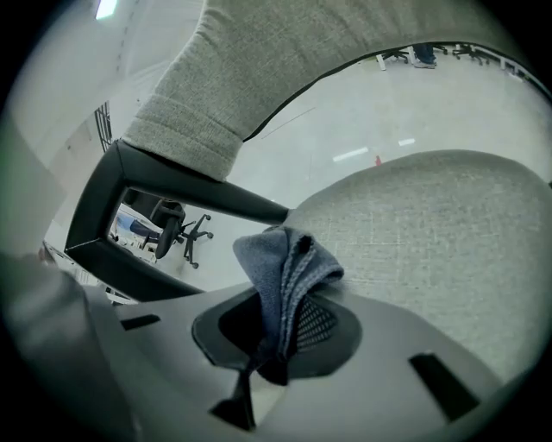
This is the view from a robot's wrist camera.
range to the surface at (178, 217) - 116 centimeters
